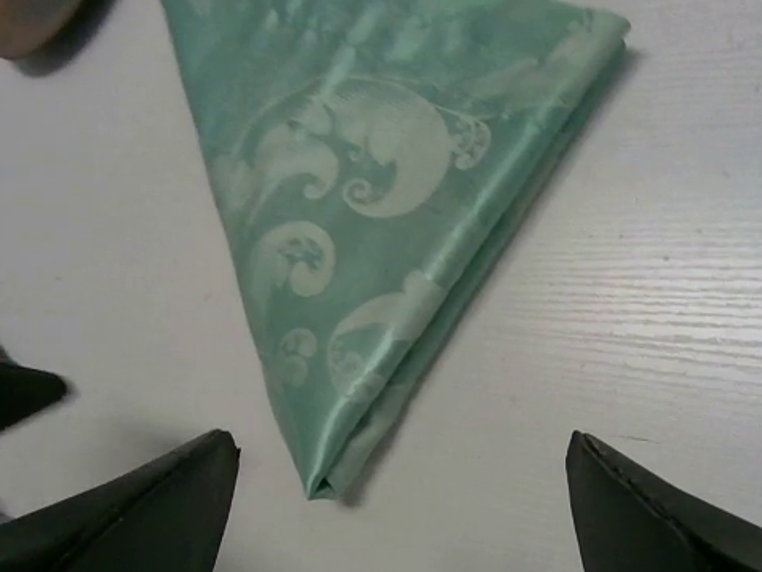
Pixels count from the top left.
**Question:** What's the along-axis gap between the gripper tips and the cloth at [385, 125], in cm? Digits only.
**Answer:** 26.1

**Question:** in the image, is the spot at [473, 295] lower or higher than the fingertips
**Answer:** higher

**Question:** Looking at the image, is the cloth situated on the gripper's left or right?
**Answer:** left

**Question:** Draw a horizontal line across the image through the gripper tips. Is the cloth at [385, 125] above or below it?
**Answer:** above

